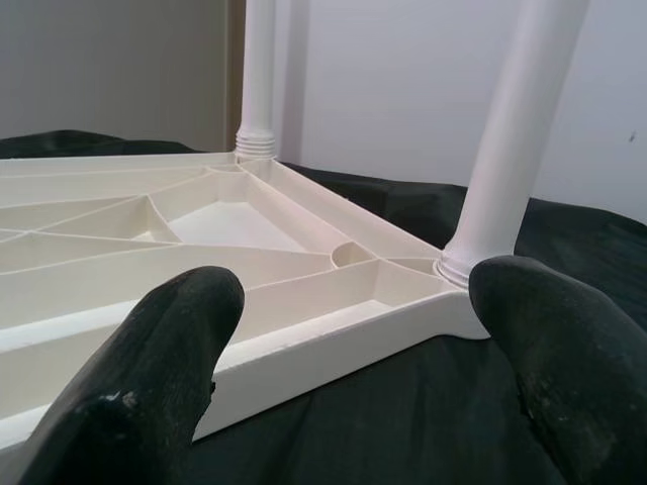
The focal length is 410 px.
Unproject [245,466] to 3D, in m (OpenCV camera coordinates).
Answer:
(-0.034, 0.098, 0.175)

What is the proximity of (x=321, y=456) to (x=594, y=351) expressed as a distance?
0.15m

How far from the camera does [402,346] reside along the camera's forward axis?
0.25 meters

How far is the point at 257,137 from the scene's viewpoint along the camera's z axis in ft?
1.64

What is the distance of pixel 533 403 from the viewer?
0.07 meters

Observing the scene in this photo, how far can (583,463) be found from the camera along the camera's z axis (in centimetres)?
6.2

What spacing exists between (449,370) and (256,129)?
14.50 inches

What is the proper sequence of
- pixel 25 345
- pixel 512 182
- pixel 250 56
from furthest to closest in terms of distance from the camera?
pixel 250 56 → pixel 512 182 → pixel 25 345

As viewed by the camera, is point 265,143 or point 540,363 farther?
point 265,143

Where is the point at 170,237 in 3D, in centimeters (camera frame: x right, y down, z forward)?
(-11.8, 0.0, 31.5)

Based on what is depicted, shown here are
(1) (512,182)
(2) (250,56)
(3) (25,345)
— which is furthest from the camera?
(2) (250,56)

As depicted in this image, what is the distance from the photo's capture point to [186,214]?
40.4 centimetres

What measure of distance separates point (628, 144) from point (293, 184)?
40.9cm

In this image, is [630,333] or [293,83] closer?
[630,333]

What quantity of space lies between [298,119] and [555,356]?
0.61 meters

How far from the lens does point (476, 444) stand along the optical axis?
20.1 cm

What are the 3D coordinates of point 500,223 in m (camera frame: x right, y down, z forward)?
(0.109, -0.009, 0.251)

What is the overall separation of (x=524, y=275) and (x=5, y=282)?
0.796 feet

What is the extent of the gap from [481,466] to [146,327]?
186 millimetres

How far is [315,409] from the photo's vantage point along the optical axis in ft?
0.68

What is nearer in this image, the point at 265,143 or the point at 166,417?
the point at 166,417

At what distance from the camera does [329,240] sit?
337mm

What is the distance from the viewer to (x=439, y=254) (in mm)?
289
